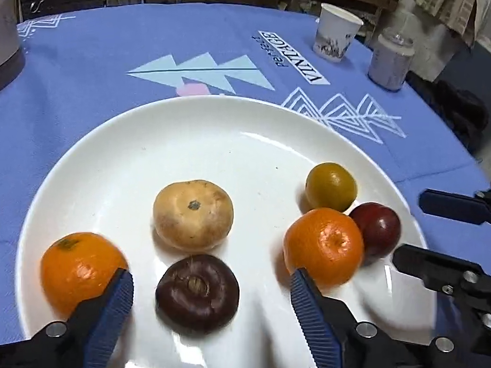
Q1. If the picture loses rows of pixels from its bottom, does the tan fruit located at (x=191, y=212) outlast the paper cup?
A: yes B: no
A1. B

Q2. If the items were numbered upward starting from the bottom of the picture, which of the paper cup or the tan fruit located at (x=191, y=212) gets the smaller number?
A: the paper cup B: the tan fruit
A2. B

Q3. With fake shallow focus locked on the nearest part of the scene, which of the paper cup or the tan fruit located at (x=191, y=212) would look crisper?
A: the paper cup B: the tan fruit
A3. B

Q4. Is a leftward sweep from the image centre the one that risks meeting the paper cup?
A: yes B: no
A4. B

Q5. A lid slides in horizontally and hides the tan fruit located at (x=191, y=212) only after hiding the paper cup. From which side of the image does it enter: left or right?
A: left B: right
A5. B

